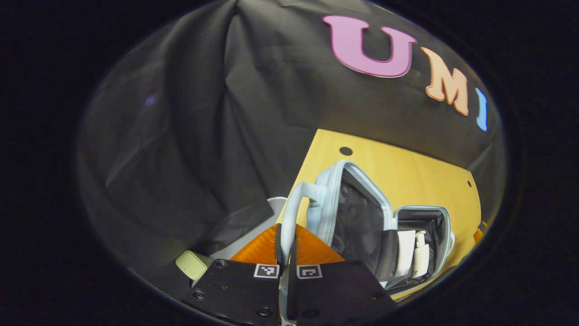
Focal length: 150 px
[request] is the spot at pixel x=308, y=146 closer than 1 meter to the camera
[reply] yes
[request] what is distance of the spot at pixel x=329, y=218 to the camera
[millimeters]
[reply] 155 millimeters
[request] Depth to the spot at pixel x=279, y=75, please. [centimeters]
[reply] 44.2 centimeters
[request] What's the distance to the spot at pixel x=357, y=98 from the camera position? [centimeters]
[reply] 43.2 centimeters
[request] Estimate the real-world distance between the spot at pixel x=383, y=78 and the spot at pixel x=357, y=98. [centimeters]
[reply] 14.2 centimeters
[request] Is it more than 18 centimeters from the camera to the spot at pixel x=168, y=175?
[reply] yes
